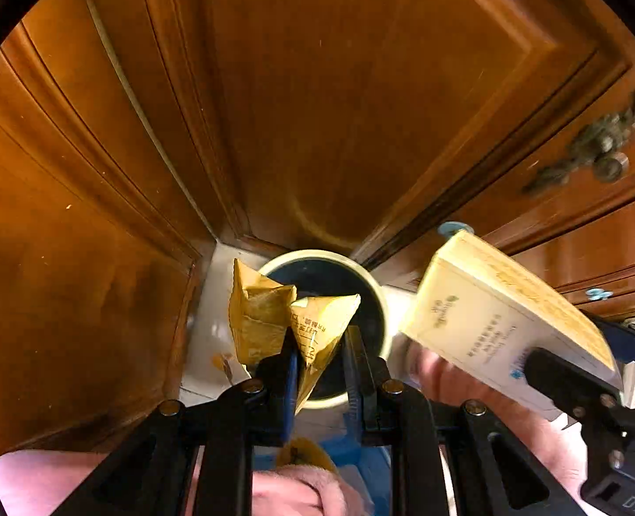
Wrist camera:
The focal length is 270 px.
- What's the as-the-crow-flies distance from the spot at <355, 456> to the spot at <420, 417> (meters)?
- 0.467 meters
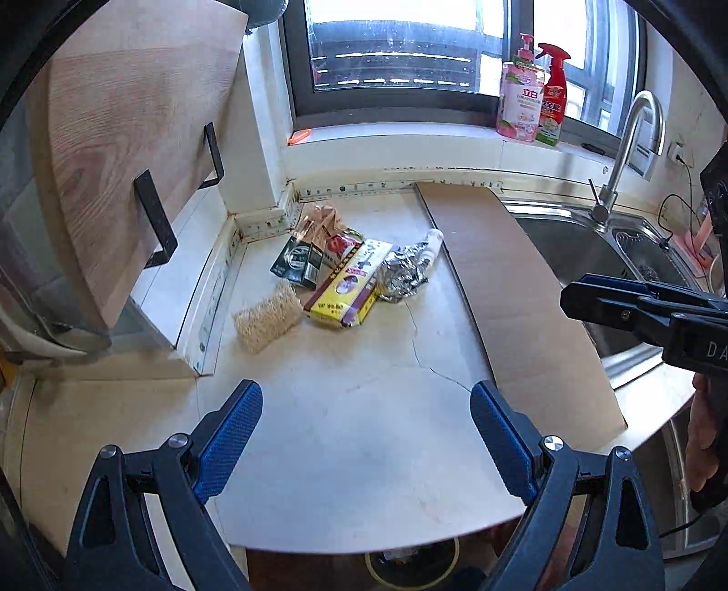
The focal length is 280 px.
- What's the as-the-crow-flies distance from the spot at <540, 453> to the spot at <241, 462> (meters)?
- 0.248 meters
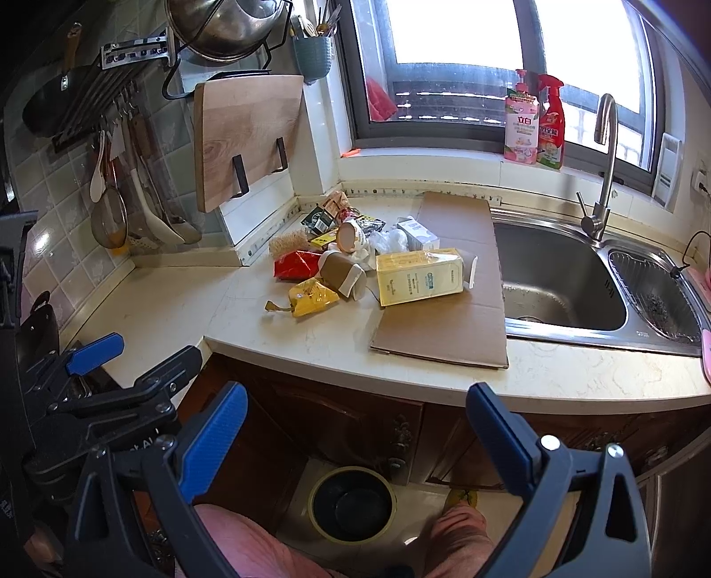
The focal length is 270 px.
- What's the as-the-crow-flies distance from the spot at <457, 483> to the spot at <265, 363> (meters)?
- 0.695 meters
